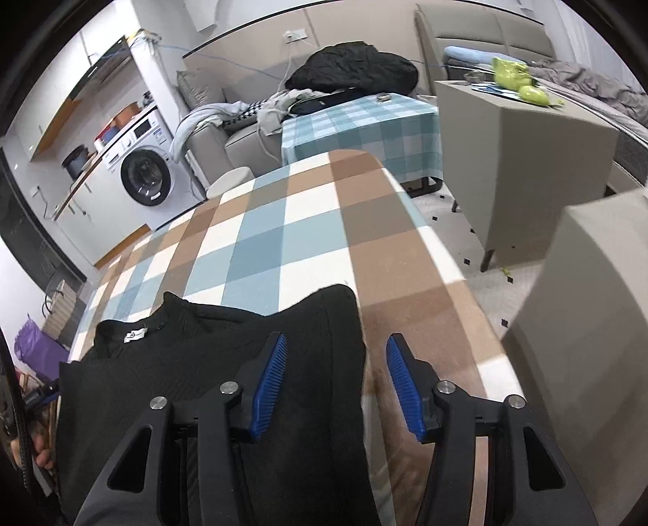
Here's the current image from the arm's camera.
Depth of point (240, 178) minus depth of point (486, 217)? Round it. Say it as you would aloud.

thirty-two inches

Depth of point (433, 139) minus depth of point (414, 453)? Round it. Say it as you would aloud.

twenty-eight inches

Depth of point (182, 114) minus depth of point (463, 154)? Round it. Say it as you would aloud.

thirty-one inches

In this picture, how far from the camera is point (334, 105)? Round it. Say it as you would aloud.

forty-nine inches

